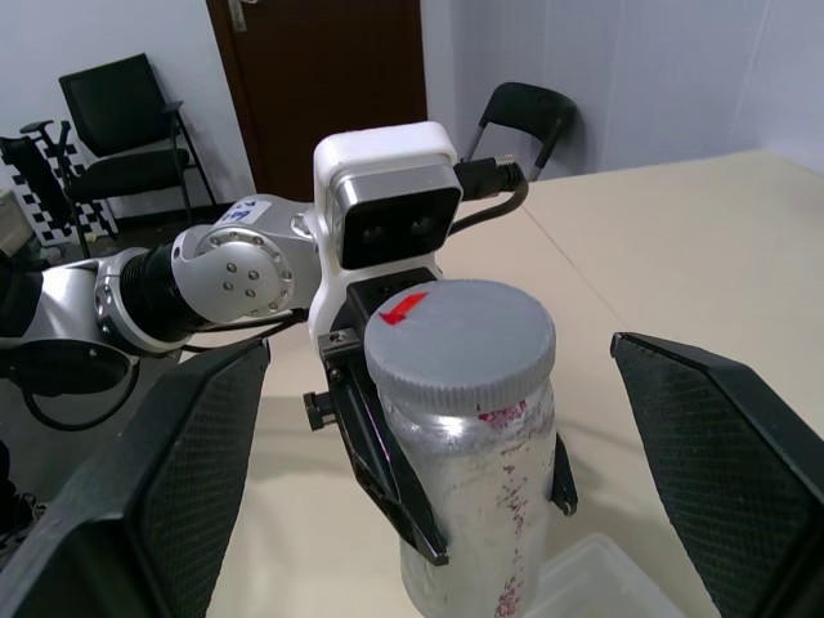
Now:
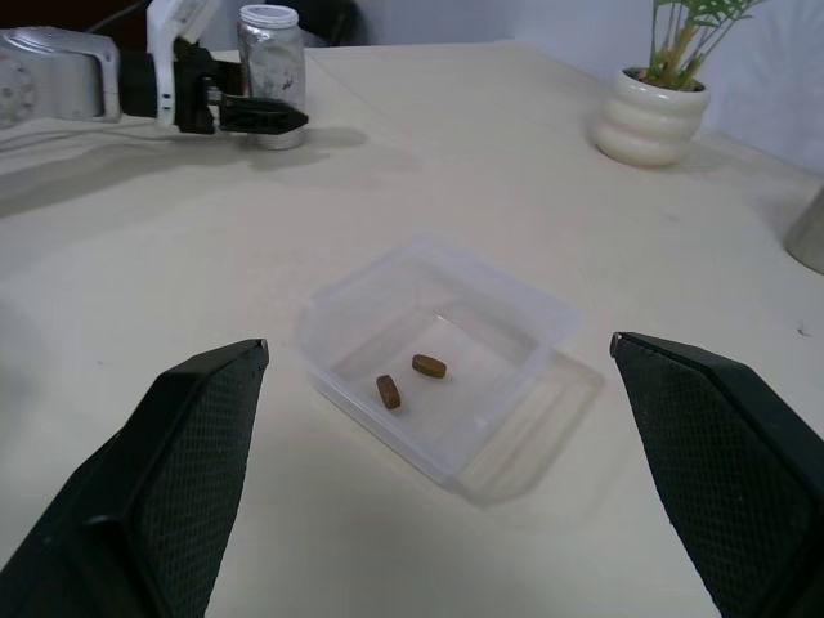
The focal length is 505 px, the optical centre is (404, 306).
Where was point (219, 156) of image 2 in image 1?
hidden
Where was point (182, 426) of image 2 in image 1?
on the gripper
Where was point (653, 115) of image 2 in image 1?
out of view
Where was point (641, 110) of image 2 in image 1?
out of view
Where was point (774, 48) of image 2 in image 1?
out of view
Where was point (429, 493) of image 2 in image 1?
out of view
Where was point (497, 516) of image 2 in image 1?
out of view
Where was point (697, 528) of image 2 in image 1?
on the gripper
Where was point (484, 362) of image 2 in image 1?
out of view
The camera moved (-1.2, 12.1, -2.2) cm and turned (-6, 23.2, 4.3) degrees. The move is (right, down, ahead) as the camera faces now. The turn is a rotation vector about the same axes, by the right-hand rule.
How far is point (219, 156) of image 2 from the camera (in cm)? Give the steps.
Match in image 1: hidden, so can't triangulate
Estimated depth ≈ 44.1 cm
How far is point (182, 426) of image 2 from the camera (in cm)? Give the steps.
Match in image 1: it moves with the camera, so can't triangulate
Estimated depth ≈ 6.6 cm
